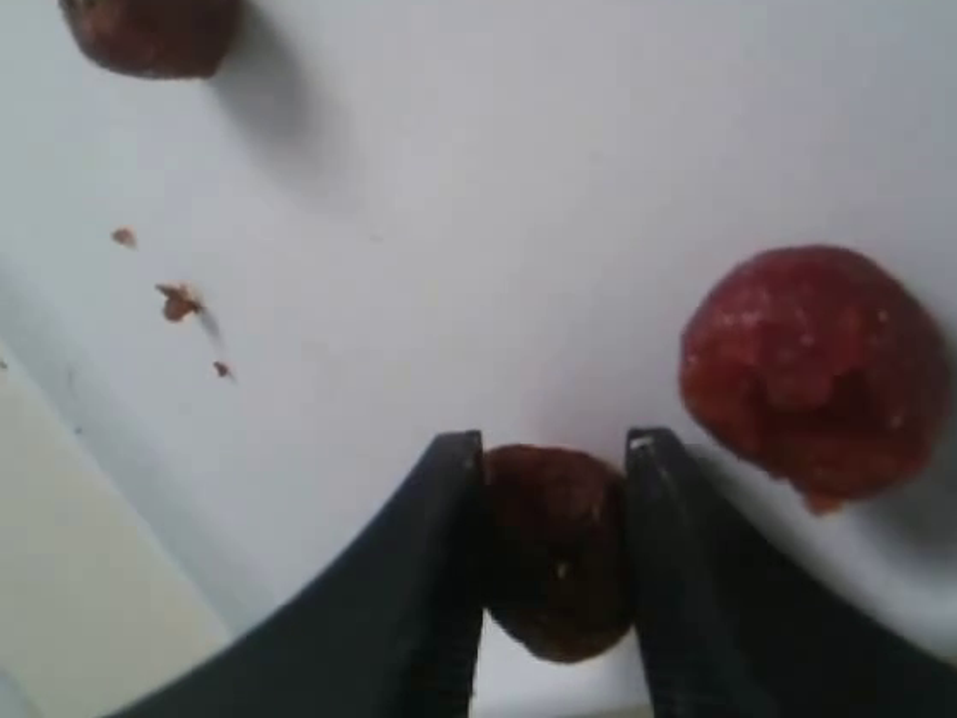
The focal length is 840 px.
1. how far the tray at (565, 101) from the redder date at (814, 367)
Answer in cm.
4.8 cm
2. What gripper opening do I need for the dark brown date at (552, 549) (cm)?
1.7 cm
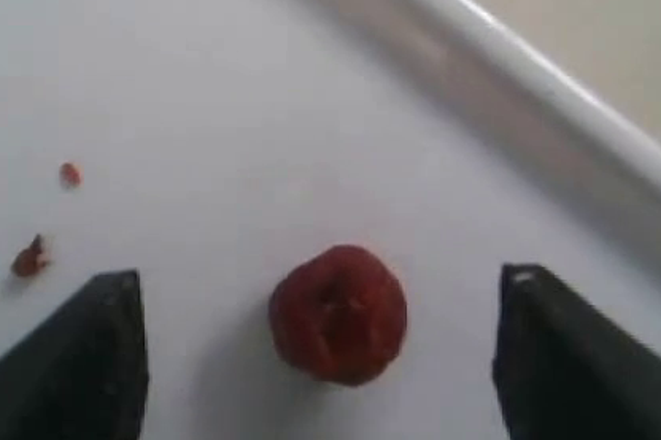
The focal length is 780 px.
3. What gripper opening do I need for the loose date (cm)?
2.4 cm
